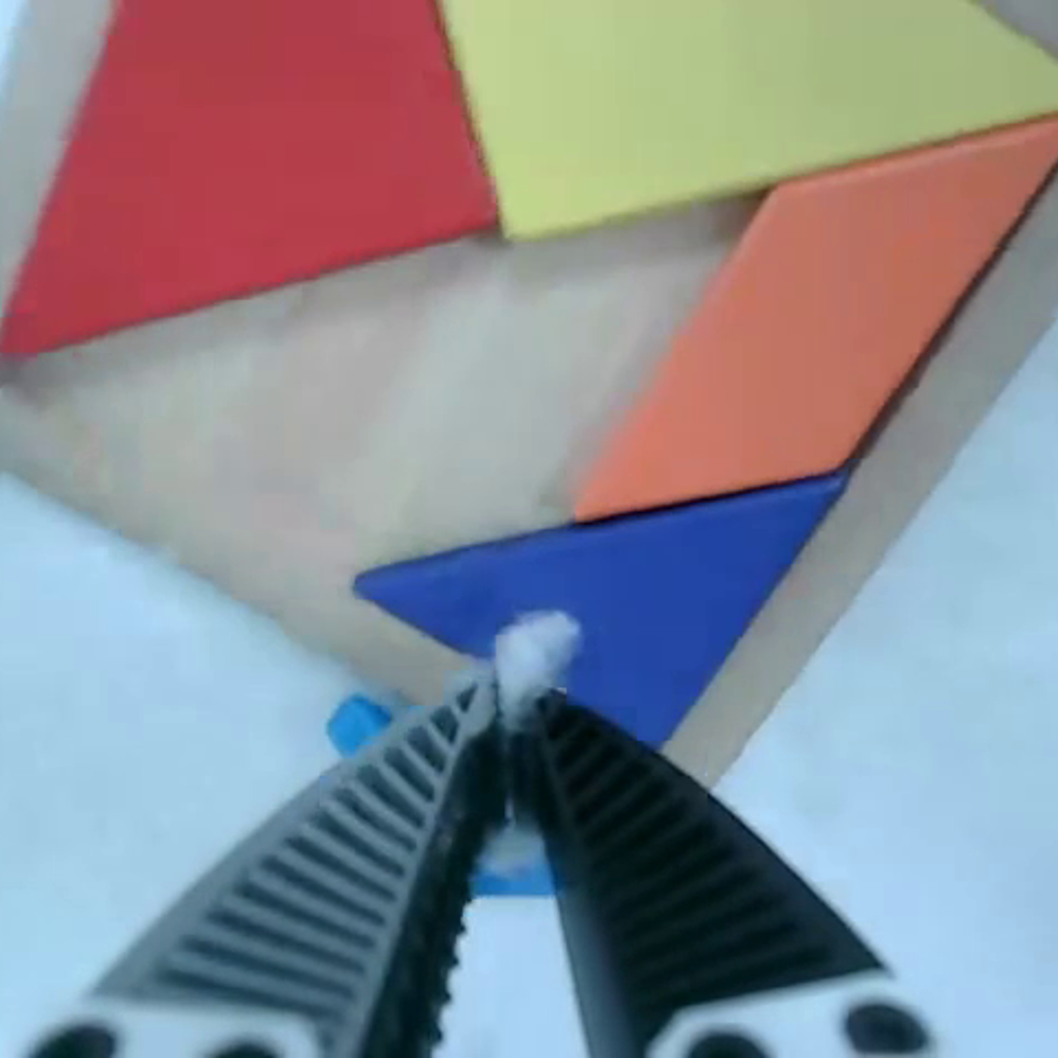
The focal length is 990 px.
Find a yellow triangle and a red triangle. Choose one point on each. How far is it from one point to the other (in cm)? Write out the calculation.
Yellow triangle: pixel (743, 91), depth ≈ 11.6 cm
Red triangle: pixel (234, 157), depth ≈ 12.2 cm
Gap across the image ≈ 6.1 cm
Depth gap = 12.2 − 11.6 = 0.6 cm
Total distance = √(gap across the image² + depth gap²) = √(6.1² + 0.6²) = 6.1 cm
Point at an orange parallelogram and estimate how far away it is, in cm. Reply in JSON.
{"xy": [832, 329], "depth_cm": 12.1}
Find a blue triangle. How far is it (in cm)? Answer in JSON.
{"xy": [633, 587], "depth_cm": 13.4}
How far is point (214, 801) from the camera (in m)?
0.157
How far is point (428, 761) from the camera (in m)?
0.111
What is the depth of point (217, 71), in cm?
12.0
